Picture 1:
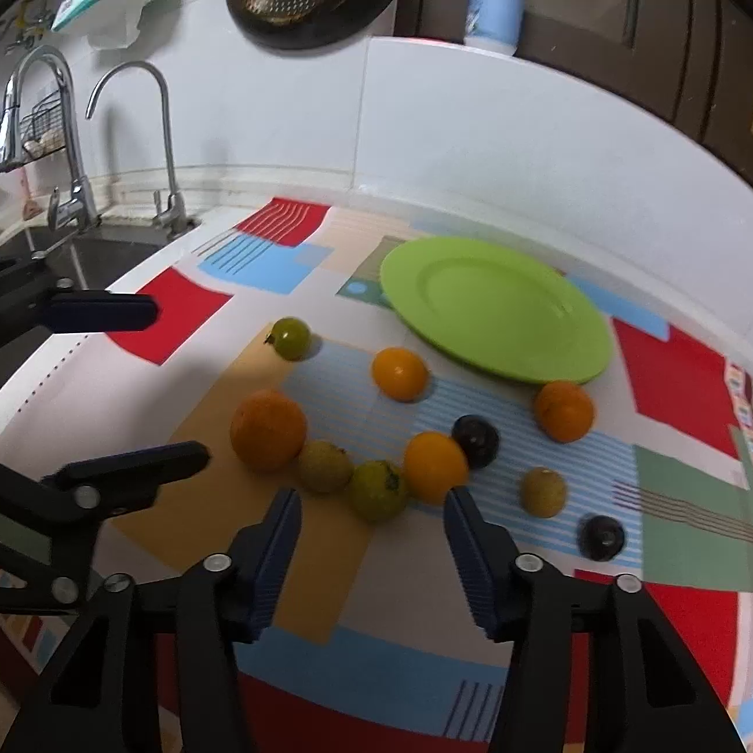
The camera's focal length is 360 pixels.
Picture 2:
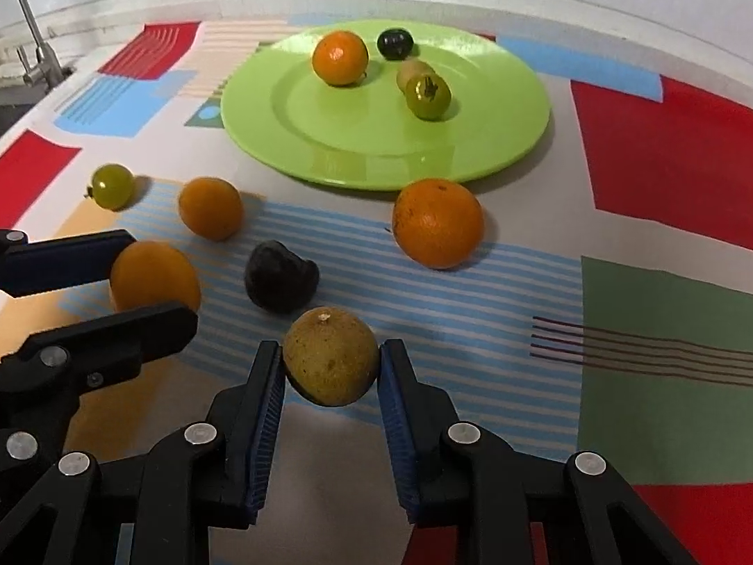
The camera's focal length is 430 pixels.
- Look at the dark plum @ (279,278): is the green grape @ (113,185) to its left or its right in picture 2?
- left
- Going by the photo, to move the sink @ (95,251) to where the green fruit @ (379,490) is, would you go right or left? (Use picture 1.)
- right
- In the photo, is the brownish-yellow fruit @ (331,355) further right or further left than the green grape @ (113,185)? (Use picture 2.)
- right
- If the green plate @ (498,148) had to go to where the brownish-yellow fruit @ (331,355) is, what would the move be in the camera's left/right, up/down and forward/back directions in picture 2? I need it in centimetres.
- 9.3 cm left / 8.0 cm down / 11.1 cm back
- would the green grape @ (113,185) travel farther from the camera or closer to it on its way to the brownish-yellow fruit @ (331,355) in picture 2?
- closer
